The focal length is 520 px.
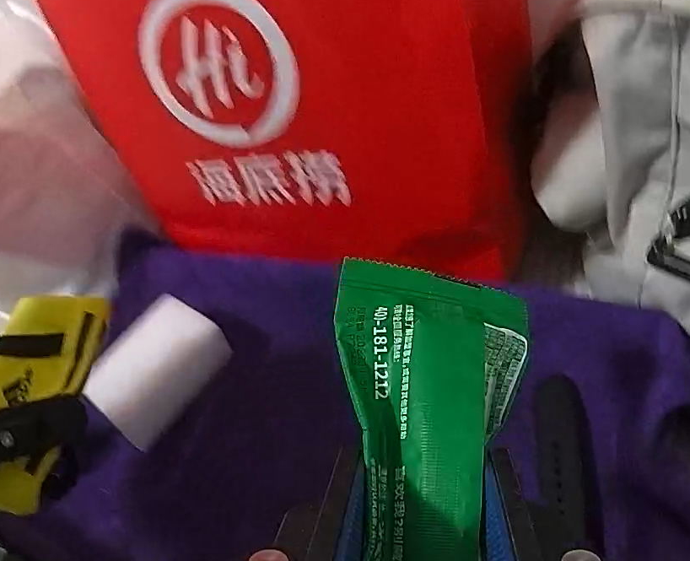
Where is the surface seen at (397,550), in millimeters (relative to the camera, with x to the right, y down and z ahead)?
(9, 55, 95)

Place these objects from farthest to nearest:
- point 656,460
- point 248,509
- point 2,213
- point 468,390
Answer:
1. point 2,213
2. point 248,509
3. point 656,460
4. point 468,390

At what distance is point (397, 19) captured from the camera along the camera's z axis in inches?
6.84

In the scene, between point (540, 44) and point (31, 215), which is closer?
point (540, 44)

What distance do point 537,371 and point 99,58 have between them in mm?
279

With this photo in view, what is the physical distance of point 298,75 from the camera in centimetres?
20.5

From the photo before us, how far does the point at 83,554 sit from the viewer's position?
0.743 feet

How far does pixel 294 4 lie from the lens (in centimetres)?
18.2

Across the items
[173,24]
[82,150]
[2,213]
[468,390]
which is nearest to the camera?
[468,390]

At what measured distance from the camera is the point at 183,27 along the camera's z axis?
0.206 metres

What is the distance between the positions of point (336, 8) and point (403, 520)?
0.565ft

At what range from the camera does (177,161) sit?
277 mm

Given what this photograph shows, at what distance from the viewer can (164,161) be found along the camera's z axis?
28.3 cm

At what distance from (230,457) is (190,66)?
19.2 centimetres

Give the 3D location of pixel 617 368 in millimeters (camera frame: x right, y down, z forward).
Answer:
(117, 37, 200)

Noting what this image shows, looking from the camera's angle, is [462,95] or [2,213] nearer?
[462,95]

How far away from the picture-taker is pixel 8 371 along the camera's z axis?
0.198 m

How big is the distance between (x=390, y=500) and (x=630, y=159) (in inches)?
6.73

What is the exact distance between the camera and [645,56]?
157mm

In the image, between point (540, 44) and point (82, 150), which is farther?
point (82, 150)

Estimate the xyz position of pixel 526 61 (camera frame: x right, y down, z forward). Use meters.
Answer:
(0.085, -0.111, 0.230)

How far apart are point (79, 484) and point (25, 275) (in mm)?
153

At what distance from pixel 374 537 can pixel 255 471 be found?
0.525ft
